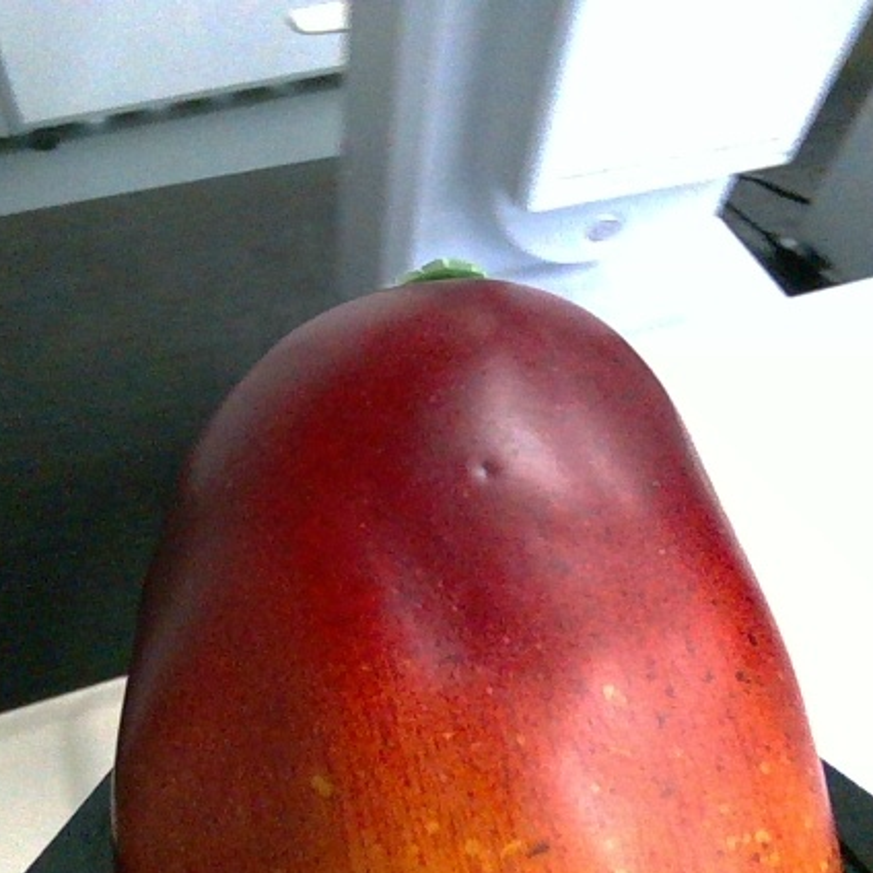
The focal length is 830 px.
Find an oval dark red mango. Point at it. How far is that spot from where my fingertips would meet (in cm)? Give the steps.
Where the fingertips would meet: at (450, 699), depth ≈ 10.0 cm
Oval dark red mango: at (468, 729), depth ≈ 5.9 cm
Ahead = object depth - fingertip depth = 5.9 - 10.0 = -4.1 cm
Right of the fingertips ≈ -0.2 cm
Down from the fingertips ≈ -0.7 cm
Total distance = √(ahead² + right² + down²) = √((-4.1)² + (-0.2)² + (-0.7)²) = 4.2 cm
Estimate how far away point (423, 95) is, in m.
0.278
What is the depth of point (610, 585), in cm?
6.4
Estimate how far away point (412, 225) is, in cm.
31.9
